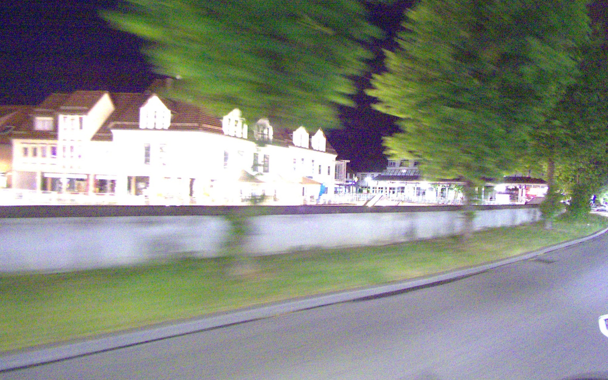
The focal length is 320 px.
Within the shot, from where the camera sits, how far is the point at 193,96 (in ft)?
15.4

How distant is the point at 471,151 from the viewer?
750 cm

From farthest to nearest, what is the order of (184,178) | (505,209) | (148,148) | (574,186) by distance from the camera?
(148,148) > (184,178) > (574,186) > (505,209)

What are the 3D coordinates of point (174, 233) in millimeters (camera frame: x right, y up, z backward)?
(-2474, -798, -6096)

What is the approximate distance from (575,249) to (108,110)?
40.7 m

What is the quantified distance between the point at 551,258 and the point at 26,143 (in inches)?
1774

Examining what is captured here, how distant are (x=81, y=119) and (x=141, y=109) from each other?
6.72 m

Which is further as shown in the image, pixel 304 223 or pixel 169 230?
pixel 304 223

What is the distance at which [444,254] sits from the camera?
23.3ft

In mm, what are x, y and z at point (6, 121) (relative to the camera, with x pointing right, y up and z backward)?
(-33654, 7393, -36270)

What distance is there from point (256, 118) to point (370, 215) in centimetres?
501

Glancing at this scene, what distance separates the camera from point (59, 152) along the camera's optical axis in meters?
33.0

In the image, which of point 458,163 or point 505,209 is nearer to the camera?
point 458,163

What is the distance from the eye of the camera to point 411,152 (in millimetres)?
10125

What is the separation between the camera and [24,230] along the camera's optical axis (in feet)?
16.3

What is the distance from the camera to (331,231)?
814 cm

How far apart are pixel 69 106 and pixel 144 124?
26.6ft

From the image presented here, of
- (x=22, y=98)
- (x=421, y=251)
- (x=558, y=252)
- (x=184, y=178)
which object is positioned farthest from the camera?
(x=22, y=98)

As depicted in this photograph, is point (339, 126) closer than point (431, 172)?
Yes

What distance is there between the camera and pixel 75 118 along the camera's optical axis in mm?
32739

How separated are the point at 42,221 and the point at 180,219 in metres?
2.06

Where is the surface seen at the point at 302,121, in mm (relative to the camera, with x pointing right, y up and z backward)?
(-22, 975, -4683)

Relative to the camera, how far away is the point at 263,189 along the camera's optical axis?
524 cm
